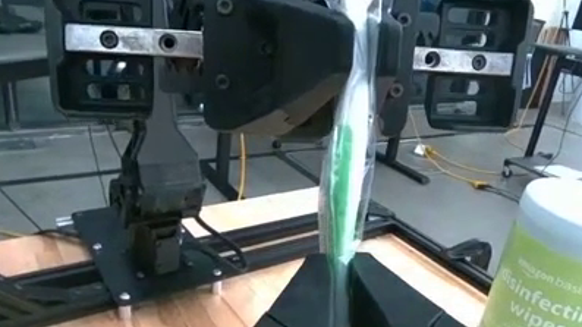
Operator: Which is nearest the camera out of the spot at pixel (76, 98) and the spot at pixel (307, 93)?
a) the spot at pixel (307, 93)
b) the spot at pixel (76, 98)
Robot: a
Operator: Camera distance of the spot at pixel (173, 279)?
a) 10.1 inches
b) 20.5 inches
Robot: b
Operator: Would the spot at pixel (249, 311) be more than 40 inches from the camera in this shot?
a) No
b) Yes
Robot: a
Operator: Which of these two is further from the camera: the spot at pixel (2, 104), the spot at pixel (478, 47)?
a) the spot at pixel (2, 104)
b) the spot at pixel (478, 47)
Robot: a
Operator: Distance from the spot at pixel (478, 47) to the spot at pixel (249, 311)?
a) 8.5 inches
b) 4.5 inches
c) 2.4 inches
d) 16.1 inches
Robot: d
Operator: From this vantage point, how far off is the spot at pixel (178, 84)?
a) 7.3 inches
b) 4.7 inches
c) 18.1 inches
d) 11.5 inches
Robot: a
